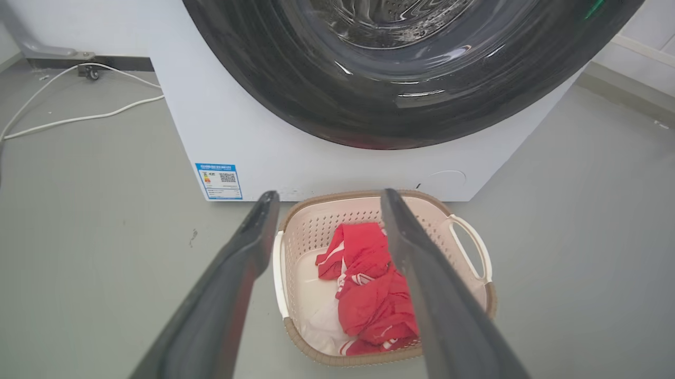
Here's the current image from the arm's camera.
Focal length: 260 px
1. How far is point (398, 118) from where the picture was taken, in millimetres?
387
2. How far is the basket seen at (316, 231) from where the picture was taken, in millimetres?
497
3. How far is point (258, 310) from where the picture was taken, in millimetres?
454
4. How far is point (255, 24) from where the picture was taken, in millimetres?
281
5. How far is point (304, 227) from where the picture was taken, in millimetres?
470
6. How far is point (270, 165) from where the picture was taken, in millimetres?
482
